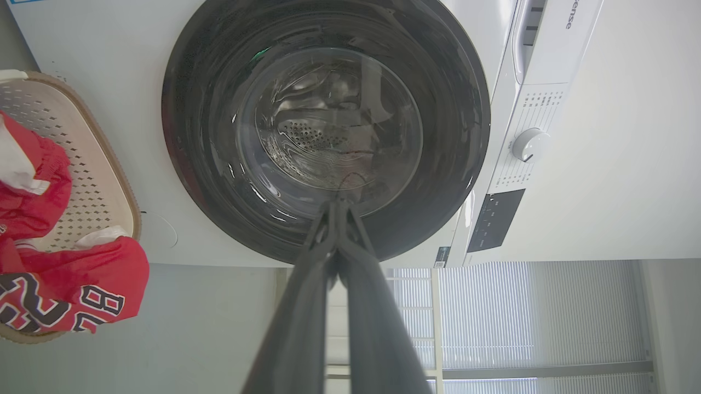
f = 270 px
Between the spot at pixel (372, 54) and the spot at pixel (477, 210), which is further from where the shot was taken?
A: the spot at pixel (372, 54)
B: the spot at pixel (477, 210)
B
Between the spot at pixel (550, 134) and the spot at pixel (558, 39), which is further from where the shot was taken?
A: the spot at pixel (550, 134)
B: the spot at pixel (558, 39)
A
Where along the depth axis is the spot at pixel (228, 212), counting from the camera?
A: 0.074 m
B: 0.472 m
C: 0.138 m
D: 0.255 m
B
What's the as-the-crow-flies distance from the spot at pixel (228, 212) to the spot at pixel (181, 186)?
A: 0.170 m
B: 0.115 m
B
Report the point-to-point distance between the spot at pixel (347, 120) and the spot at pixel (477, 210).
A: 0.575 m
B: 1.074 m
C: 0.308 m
C
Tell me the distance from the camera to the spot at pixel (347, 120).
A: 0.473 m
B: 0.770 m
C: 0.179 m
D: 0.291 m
A
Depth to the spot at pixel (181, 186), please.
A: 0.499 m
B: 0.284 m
A
